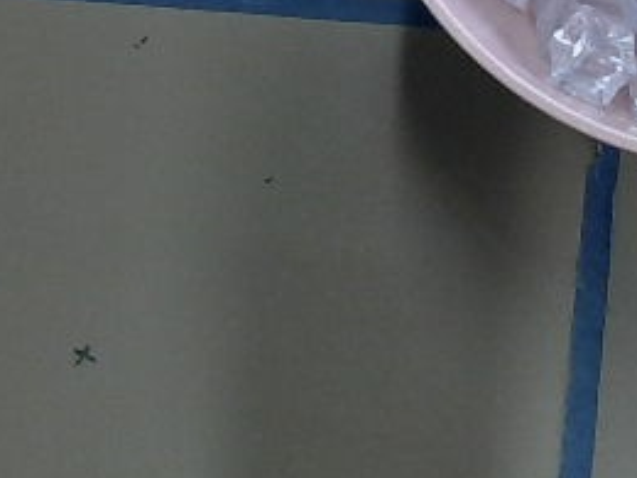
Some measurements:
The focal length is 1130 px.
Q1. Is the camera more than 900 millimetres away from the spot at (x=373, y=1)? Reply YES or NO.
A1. NO.

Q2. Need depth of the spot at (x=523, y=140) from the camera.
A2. Around 368 millimetres.

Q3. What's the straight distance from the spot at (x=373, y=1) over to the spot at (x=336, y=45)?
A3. Around 19 millimetres.

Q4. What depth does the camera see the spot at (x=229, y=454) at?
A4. Around 390 millimetres.

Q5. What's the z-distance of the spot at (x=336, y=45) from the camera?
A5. Around 380 millimetres.

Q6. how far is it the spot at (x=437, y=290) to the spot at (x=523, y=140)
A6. Around 57 millimetres.

